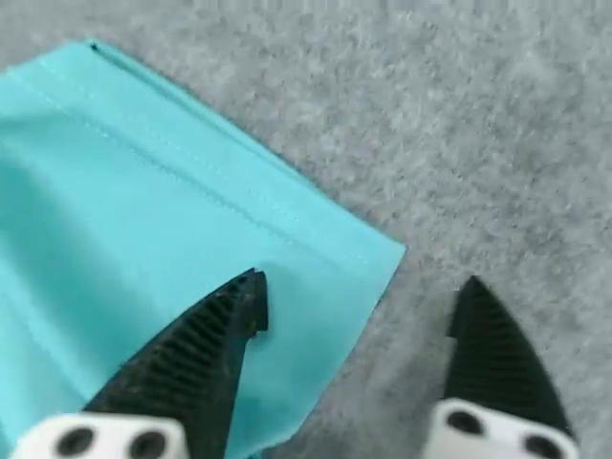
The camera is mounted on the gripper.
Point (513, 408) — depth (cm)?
around 7.8 centimeters
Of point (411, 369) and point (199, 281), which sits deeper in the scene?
point (411, 369)
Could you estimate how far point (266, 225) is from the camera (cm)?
around 12.9 centimeters
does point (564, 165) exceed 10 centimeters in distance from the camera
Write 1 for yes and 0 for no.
1
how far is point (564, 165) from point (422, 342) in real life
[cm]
around 7.8 centimeters
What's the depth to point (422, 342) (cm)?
around 14.9 centimeters
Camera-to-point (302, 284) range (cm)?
around 13.3 centimeters
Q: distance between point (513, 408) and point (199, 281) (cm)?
around 8.6 centimeters
